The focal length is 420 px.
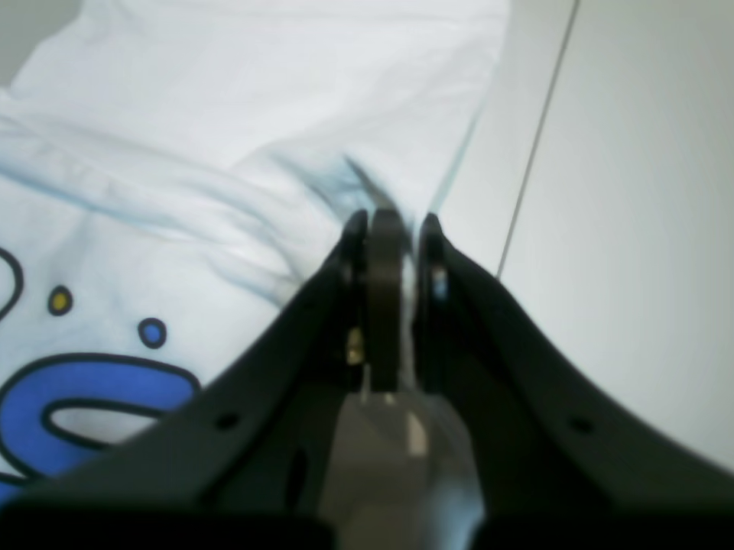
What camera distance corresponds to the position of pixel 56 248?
0.151 meters

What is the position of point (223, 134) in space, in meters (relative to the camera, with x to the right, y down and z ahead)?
(-0.051, -0.051, 0.157)

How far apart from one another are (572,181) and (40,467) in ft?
0.701

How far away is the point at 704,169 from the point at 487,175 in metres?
0.091

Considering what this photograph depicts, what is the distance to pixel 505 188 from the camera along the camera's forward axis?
16.4 centimetres

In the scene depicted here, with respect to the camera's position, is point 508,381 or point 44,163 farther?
point 44,163

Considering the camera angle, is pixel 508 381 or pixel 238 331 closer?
pixel 508 381

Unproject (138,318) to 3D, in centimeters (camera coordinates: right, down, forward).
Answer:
(-7.5, 1.4, 14.5)

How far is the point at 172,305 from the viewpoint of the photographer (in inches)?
5.70

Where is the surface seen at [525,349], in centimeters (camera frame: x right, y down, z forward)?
(2.7, 1.3, 7.0)

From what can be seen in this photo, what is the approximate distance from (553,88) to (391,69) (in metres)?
0.071

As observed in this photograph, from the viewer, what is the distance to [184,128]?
15.8 cm

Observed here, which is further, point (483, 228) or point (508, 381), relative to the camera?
point (483, 228)

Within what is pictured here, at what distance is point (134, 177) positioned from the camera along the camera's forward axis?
0.151 meters

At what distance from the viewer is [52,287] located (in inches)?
5.88

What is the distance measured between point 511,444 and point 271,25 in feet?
0.558

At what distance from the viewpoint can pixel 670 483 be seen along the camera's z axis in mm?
44

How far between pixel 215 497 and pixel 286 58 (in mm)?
158

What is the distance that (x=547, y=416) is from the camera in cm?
5.6

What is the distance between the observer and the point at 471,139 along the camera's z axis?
0.550 ft
